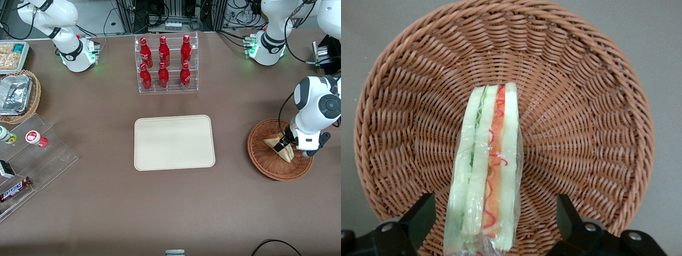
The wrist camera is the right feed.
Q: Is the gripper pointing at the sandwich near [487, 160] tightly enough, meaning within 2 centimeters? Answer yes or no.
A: No.
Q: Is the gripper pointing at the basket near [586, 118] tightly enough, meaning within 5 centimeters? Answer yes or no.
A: No.
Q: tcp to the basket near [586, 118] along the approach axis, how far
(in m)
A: Along where the gripper points, the separation between its tips and the basket near [586, 118] is 0.079 meters.
